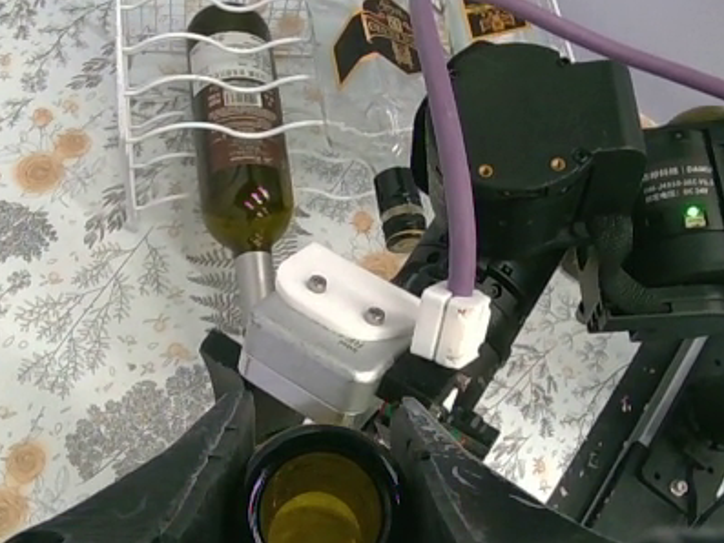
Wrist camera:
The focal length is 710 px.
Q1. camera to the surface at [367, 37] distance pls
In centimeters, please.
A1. The surface at [367, 37] sits about 48.9 centimeters away.

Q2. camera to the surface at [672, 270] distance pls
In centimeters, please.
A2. The surface at [672, 270] sits about 27.4 centimeters away.

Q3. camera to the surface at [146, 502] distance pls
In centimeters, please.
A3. The surface at [146, 502] sits about 8.4 centimeters away.

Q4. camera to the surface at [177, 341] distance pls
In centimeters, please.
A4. The surface at [177, 341] sits about 58.4 centimeters away.

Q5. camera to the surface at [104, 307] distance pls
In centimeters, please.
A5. The surface at [104, 307] sits about 58.0 centimeters away.

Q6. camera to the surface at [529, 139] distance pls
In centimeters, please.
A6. The surface at [529, 139] sits about 23.6 centimeters away.

